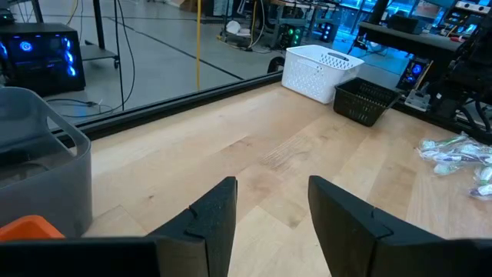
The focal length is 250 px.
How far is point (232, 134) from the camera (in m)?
0.386
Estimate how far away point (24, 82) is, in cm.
183.8
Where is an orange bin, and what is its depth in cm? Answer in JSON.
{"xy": [31, 227], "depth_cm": 14.7}
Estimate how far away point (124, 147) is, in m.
0.311
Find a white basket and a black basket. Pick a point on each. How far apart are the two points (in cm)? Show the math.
White basket: at (320, 68), depth ~ 52.9 cm
Black basket: at (350, 105), depth ~ 50.3 cm
Offset across the image ~ 9.9 cm
Depth offset = 52.9 - 50.3 = 2.6 cm
Total distance = sqrt(offset across the image**2 + depth offset**2) = sqrt(9.9**2 + 2.6**2) = 10.2 cm
